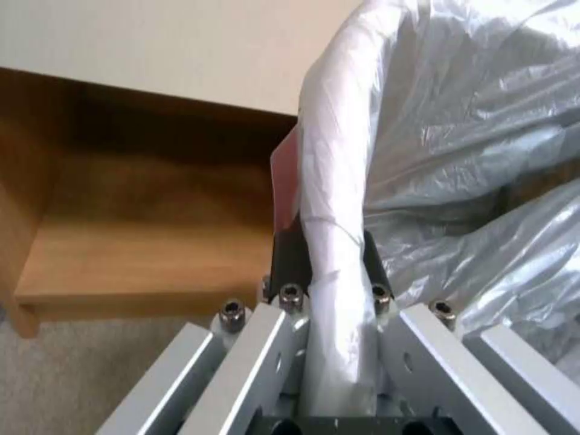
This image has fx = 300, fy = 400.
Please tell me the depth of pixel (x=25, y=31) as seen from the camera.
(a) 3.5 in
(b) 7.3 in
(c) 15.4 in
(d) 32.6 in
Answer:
(b)
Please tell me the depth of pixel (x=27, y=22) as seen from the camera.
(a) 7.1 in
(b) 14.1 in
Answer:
(a)
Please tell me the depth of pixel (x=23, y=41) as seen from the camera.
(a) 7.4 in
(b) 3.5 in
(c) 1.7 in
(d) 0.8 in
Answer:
(a)
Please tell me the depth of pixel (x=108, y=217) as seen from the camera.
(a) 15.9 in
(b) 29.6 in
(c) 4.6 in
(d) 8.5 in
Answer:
(a)
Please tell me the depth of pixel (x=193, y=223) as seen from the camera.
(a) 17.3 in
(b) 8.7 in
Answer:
(a)
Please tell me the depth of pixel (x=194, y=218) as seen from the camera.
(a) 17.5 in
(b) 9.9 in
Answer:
(a)
